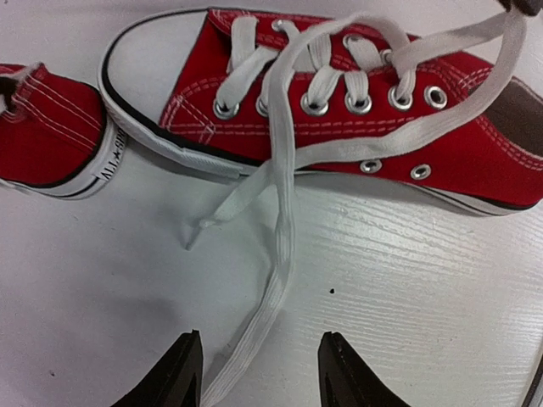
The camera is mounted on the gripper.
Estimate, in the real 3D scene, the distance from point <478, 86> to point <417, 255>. 9.0 centimeters
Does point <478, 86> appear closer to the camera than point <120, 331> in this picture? Yes
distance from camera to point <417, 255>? 13.6 centimeters
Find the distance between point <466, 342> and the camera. 12.8 centimeters
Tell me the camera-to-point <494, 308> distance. 13.0 centimeters
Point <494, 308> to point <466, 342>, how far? 2.8 centimeters
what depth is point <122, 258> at 14.1 centimeters
